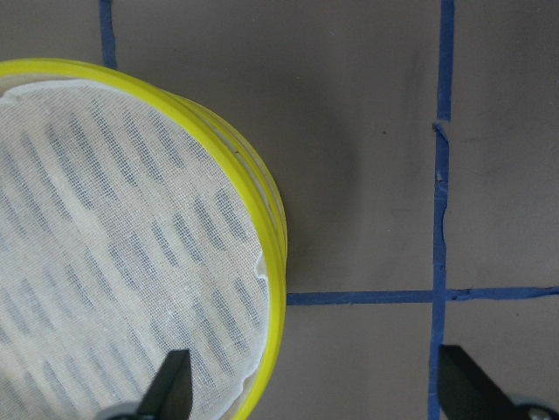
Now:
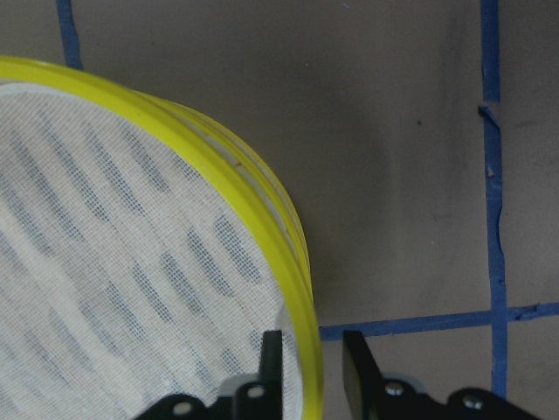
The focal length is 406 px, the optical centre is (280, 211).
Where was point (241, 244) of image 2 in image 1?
[234, 211]
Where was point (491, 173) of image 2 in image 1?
[439, 178]
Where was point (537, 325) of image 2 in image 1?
[470, 306]
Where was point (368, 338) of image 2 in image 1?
[331, 305]
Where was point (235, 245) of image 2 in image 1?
[229, 211]
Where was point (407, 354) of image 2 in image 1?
[362, 322]
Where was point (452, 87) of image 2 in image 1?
[412, 106]
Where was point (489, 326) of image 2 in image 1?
[430, 303]
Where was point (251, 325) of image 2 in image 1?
[237, 273]
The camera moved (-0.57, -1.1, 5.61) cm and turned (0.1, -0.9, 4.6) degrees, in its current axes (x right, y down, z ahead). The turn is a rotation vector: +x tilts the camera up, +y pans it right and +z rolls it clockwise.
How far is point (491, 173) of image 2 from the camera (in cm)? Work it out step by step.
Match in image 1: (439, 178)
Lens distortion: small
With the camera's turn undone = (439, 178) rotated by (-0.1, 0.9, -4.6) degrees = (443, 166)
Disparity in x = 443 − 491 = -48 px
Pixels from centre = 443 − 280 = 163 px
Depth = (focal length × move right − pixels from centre × move ahead) / disparity = (406 × (-0.57) − 163 × 5.61) / (-48) = (-231.42 − 914.43) / (-48) = -1145.85 / (-48) = 23.9 cm
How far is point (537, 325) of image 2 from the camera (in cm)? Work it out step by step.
Match in image 1: (470, 306)
Lens distortion: small
With the camera's turn undone = (470, 306) rotated by (-0.1, 0.9, -4.6) degrees = (485, 292)
Disparity in x = 485 − 537 = -52 px
Pixels from centre = 485 − 280 = 205 px
Depth = (focal length × move right − pixels from centre × move ahead) / disparity = (406 × (-0.57) − 205 × 5.61) / (-52) = (-231.42 − 1150.05) / (-52) = -1381.47 / (-52) = 26.6 cm
